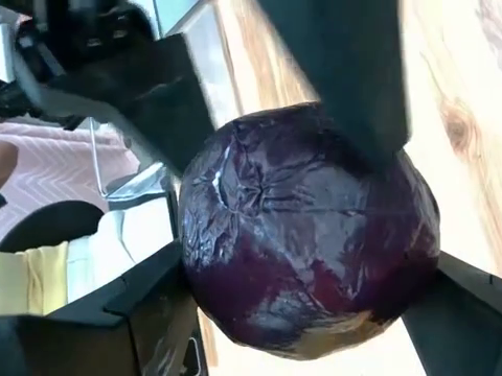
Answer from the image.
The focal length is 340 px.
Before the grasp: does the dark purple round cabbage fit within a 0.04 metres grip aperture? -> Nope.
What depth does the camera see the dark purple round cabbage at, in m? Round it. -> 0.06
